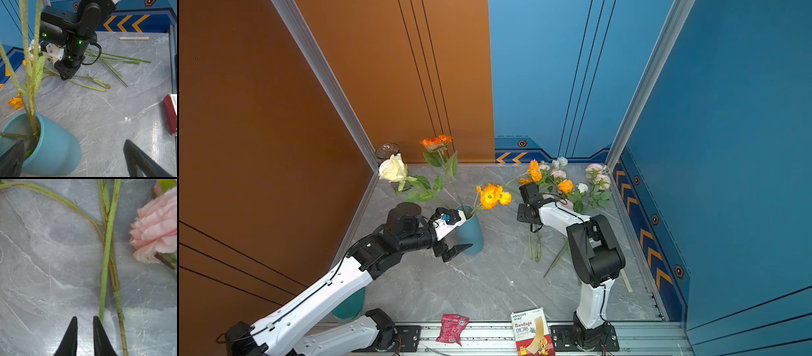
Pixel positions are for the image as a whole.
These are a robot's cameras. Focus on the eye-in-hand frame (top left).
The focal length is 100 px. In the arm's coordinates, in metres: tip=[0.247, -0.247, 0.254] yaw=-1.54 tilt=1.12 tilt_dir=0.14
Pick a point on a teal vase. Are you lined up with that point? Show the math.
Teal vase: pixel (55, 148)
Going straight down, the gripper lands at: (92, 161)
Error right in the image ~ -0.043 m
Error up in the image ~ 0.008 m
Image right, in the arm's axes = (cos(yaw), sin(yaw)) = (cos(-1.54), sin(-1.54)) = (0.031, -1.000)
Image up, in the arm's axes = (-sin(yaw), cos(yaw)) = (1.000, 0.031)
Move = error right * image right + error up * image up = -0.043 * (0.031, -1.000) + 0.008 * (1.000, 0.031) = (0.007, 0.043) m
Target = tip + move = (0.247, -0.247) + (0.007, 0.043) = (0.254, -0.204) m
Length of the move = sqrt(0.007**2 + 0.043**2) = 0.044 m
Lined up (within 0.02 m)? 0.044 >= 0.02, so no
